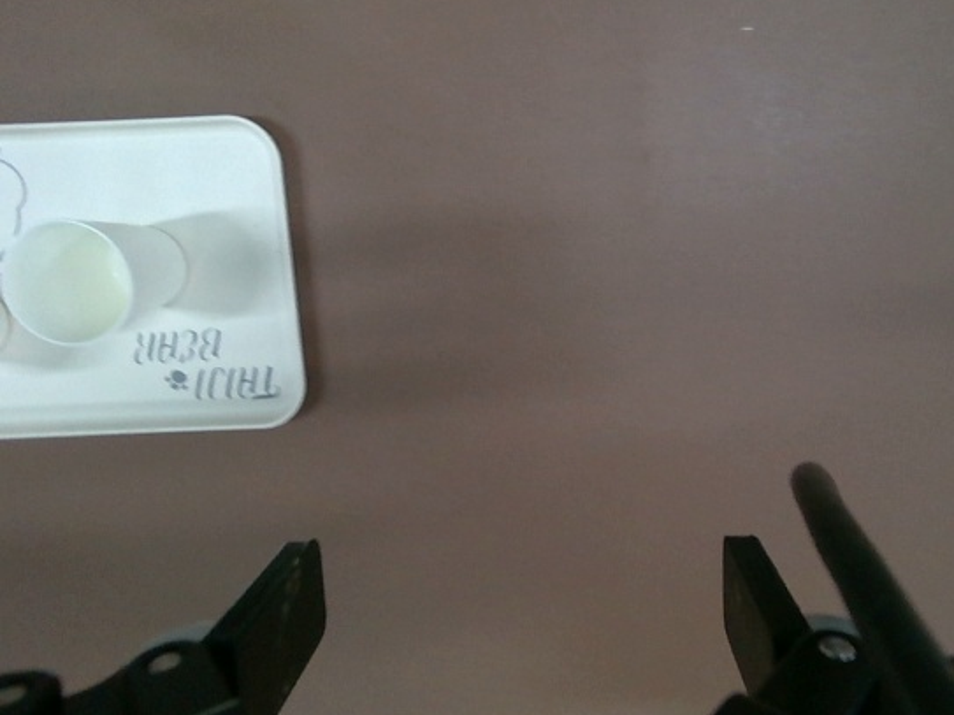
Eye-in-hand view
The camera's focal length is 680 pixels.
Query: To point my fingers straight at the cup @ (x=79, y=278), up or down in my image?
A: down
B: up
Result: B
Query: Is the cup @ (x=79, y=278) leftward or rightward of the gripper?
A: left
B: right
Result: A
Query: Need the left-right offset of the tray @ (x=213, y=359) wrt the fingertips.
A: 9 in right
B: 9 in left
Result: B
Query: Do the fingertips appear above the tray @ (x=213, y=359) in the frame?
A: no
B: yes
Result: A
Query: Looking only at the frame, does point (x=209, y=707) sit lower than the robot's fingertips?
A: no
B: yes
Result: B
